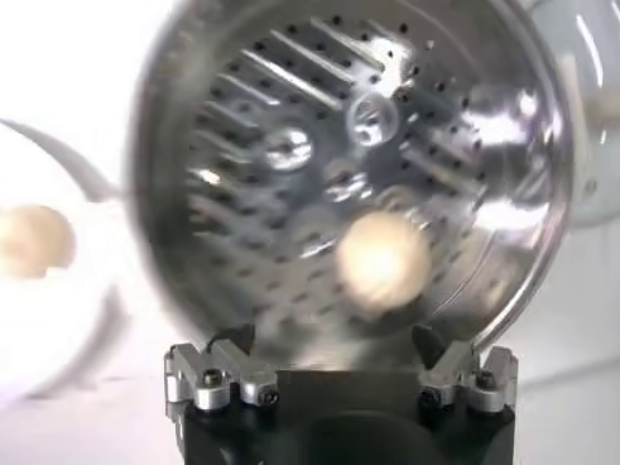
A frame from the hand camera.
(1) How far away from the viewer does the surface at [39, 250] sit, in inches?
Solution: The surface at [39, 250] sits about 18.5 inches away.
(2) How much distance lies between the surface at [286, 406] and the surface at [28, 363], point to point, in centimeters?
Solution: It comes to 48.0 centimeters.
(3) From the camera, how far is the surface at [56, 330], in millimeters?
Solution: The surface at [56, 330] sits about 485 millimeters away.
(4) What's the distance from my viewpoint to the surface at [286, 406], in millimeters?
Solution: 146 millimeters, roughly.
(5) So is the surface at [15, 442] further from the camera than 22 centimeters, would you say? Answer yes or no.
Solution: yes
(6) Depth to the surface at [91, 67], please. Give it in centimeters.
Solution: Estimated at 45.6 centimeters.
